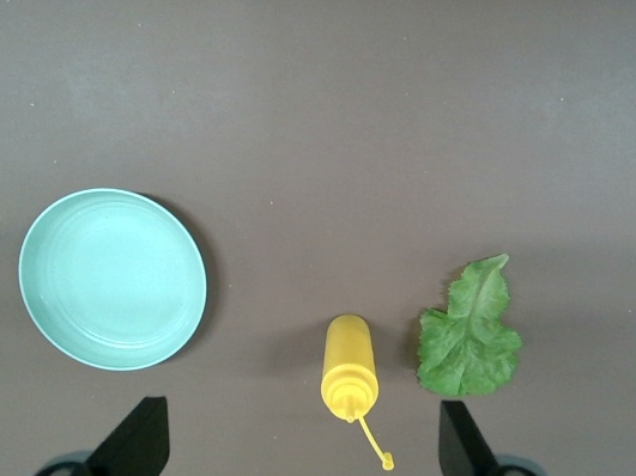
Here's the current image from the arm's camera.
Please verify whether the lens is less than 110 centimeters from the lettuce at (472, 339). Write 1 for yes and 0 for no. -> 1
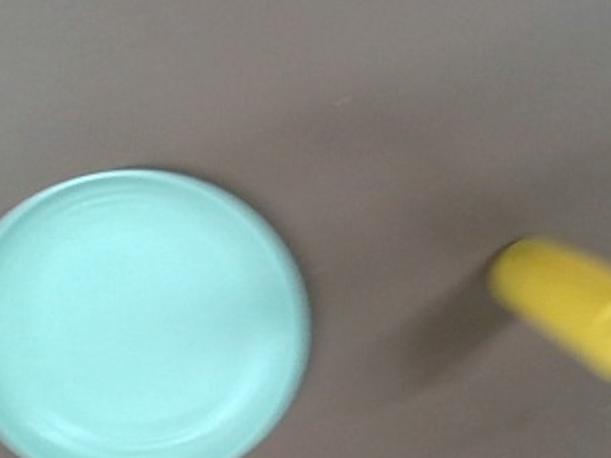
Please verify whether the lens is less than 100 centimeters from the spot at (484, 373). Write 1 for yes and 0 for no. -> 1
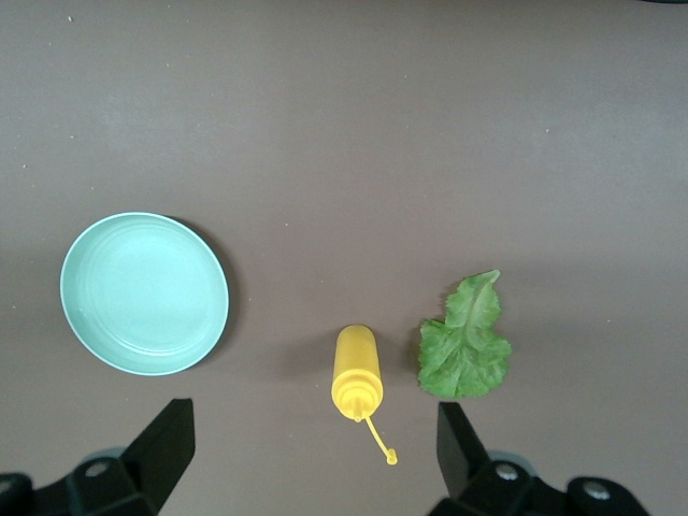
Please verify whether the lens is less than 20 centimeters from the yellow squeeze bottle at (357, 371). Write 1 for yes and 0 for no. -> 0
